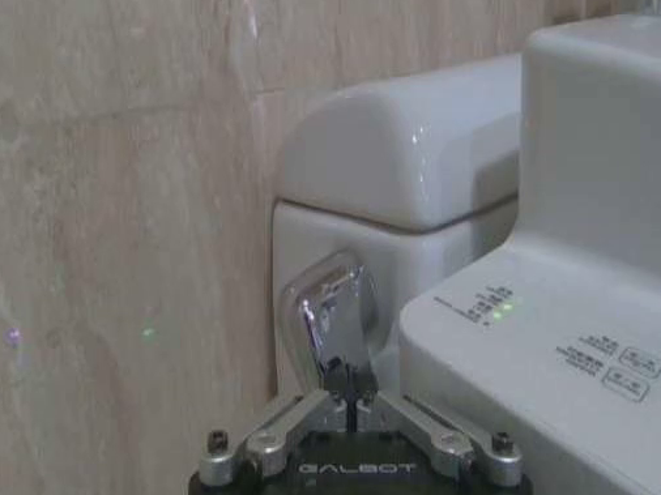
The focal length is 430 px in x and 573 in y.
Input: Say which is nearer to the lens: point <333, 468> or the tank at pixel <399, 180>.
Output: point <333, 468>
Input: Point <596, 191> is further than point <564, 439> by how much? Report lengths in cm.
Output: 6.5
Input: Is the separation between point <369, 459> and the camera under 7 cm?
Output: no
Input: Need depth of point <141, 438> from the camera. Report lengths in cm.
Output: 33.9
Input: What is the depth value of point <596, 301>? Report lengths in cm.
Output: 18.1
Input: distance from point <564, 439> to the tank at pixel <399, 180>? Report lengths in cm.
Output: 14.9
